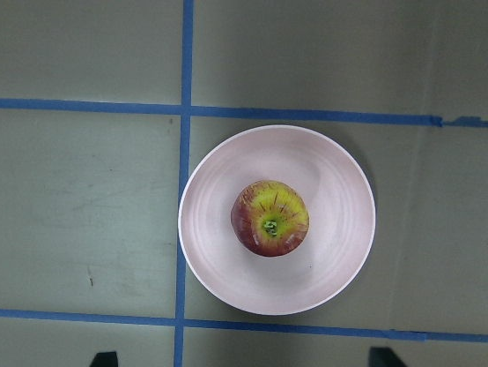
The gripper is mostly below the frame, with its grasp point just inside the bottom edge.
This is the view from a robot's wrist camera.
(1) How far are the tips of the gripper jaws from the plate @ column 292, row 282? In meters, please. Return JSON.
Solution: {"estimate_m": 0.298}
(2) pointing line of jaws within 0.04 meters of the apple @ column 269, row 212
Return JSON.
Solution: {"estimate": false}
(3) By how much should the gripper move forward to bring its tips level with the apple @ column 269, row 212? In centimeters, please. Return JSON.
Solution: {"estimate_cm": 20.9}
